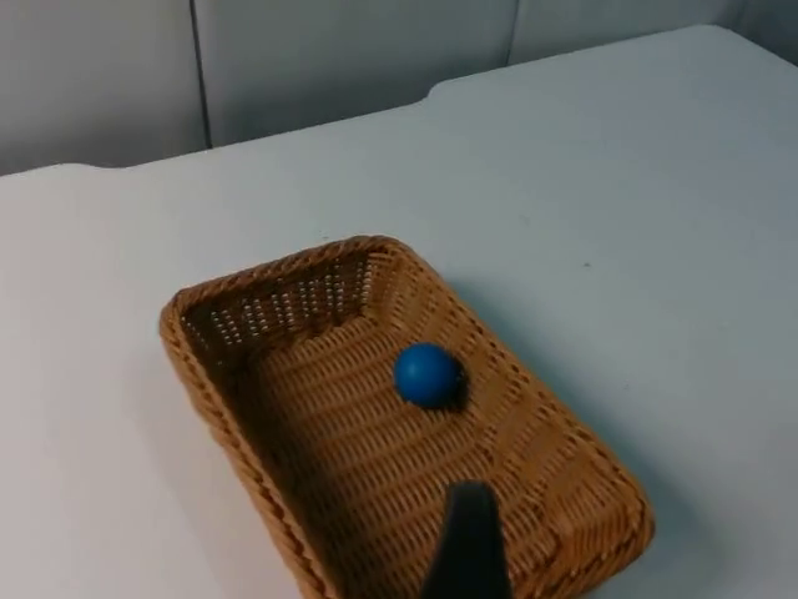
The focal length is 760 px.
### Estimate the camera's range to the blue ball. Use cm. Tell me briefly.
About 51.7 cm.

### Not the length, the width: how wide is the blue ball (cm)? Tell me briefly.
Maybe 4.5 cm.

